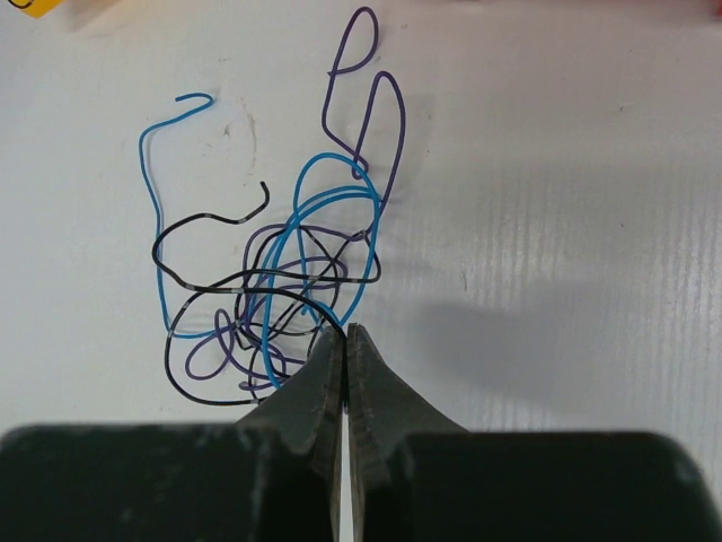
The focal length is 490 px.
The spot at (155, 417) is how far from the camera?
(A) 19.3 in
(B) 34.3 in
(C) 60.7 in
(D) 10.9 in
D
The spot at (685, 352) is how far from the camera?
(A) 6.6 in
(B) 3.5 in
A
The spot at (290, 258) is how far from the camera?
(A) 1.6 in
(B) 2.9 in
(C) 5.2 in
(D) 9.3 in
D
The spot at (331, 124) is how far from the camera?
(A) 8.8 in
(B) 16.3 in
A
